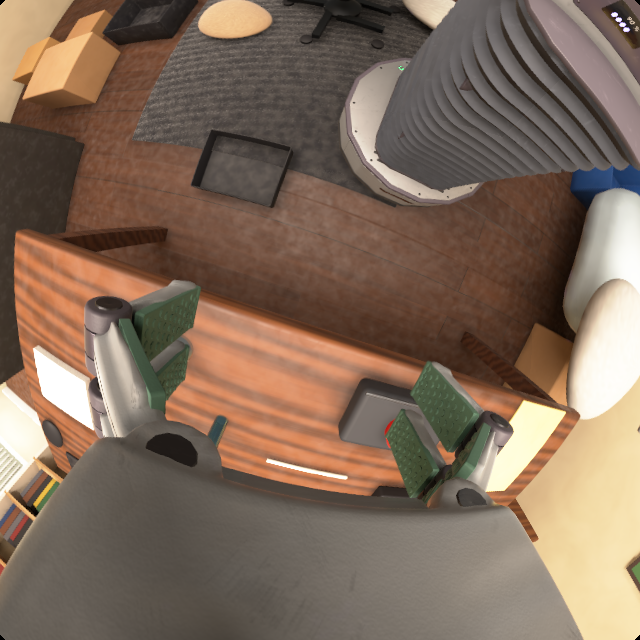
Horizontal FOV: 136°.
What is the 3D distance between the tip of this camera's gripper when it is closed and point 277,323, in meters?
0.305

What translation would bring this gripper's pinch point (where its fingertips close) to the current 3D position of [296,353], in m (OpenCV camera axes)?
(-0.030, 0.029, 0.309)

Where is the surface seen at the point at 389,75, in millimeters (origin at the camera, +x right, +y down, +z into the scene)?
(239, -842, 640)

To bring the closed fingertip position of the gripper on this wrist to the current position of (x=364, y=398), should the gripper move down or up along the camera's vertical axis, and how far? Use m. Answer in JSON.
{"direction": "down", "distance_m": 0.098}

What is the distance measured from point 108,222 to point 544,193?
2311mm

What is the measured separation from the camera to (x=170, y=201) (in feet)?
3.345

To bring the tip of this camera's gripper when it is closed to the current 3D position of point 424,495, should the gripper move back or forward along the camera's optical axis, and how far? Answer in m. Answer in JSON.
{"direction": "back", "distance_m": 0.032}

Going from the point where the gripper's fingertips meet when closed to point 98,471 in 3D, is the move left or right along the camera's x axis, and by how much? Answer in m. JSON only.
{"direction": "left", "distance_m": 0.019}

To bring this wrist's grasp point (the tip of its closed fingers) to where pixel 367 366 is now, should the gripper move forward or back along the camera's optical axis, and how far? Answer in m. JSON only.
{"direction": "forward", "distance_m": 0.318}

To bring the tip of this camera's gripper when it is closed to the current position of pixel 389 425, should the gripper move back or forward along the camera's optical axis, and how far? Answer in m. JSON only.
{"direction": "forward", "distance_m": 0.294}

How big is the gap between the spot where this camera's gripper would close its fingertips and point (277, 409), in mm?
378

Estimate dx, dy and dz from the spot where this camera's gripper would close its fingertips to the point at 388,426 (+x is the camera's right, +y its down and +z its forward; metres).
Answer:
(0.123, 0.154, 0.295)

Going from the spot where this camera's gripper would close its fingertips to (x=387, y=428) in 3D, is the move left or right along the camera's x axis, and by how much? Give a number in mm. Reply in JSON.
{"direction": "right", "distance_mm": 121}

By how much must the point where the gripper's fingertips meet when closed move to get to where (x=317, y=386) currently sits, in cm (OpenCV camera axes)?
(0.4, 8.9, 33.0)

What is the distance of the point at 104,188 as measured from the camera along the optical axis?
967mm

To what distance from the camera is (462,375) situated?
1.622 feet

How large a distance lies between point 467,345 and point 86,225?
209.7cm

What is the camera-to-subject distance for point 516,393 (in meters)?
0.507
